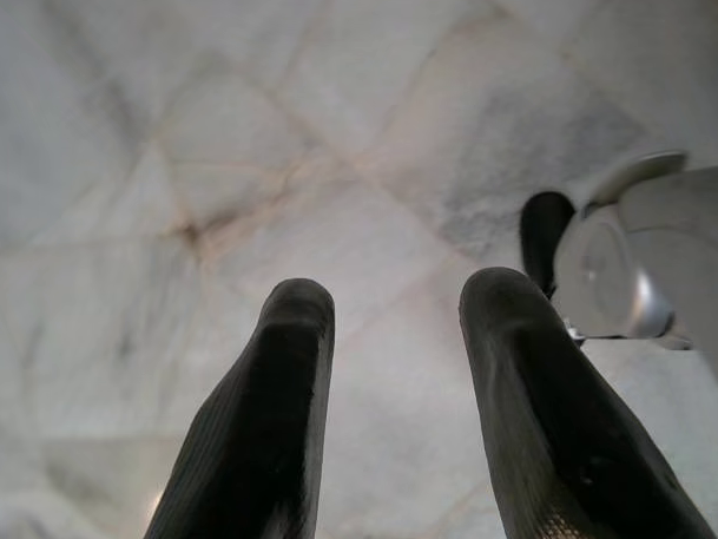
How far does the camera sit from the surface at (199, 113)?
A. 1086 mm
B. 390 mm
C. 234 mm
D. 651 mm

D.

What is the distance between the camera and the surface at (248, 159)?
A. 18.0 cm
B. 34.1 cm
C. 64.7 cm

C.

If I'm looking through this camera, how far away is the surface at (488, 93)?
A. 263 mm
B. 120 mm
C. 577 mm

C.

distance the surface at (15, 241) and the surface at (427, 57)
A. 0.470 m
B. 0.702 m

B.

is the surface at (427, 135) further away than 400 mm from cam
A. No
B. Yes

B.

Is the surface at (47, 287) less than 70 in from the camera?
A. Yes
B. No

A.

